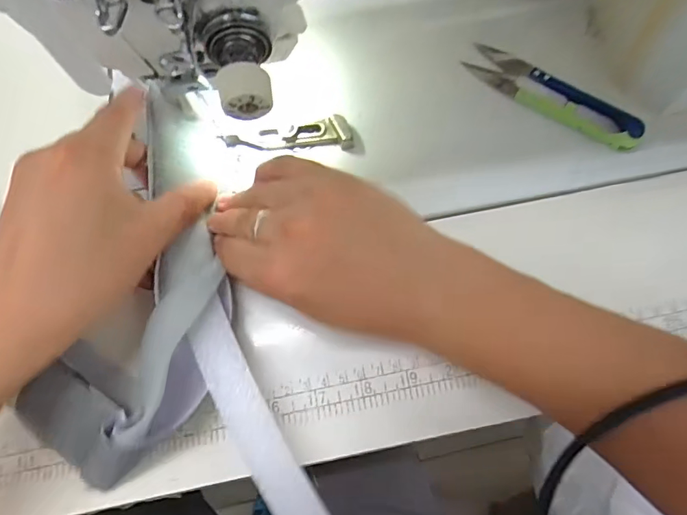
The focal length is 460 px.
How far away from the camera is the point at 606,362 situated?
0.667ft

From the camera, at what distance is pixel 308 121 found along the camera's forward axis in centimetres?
29.4

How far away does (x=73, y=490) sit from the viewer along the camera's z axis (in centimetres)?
24.3

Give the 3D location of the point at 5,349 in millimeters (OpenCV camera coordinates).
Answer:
(-131, 36, 184)

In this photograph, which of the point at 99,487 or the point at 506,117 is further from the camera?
the point at 506,117

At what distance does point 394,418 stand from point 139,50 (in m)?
0.213

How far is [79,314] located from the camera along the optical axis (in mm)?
201

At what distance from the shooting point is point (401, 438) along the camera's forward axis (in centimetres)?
24.6

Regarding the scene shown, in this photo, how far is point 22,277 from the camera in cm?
18.9

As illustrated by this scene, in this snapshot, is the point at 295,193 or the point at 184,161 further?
the point at 184,161

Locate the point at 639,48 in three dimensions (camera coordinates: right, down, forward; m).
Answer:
(0.187, -0.132, 0.288)

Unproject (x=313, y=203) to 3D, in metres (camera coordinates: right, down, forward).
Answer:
(-0.014, -0.025, 0.213)

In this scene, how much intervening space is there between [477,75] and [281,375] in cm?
22.9

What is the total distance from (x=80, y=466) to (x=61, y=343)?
0.274 ft

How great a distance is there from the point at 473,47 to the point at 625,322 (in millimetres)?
204

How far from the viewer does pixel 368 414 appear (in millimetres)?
252

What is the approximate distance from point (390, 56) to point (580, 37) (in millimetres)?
136

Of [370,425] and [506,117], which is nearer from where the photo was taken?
[370,425]

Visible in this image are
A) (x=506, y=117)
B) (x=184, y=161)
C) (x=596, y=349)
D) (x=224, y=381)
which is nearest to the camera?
(x=596, y=349)

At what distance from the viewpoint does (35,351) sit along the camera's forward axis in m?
0.192

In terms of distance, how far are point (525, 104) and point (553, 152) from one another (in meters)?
0.036

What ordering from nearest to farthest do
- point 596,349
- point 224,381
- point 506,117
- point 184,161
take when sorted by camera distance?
point 596,349 → point 224,381 → point 184,161 → point 506,117

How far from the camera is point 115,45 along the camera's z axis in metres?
0.187
